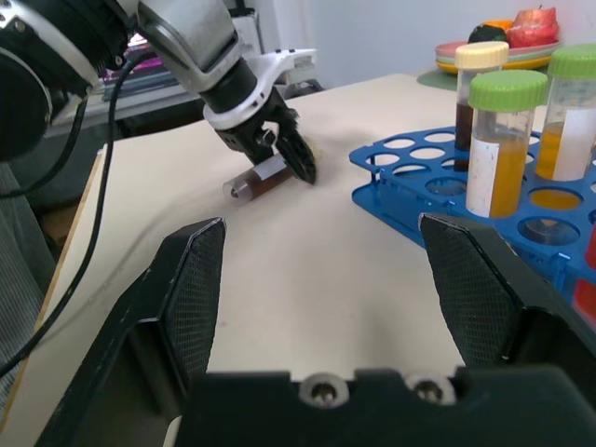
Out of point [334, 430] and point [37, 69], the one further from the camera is point [37, 69].
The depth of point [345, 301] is 23 centimeters.
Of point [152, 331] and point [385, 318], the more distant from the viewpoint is point [385, 318].
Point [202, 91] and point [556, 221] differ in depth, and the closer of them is point [556, 221].
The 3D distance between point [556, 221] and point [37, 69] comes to 31 centimeters.
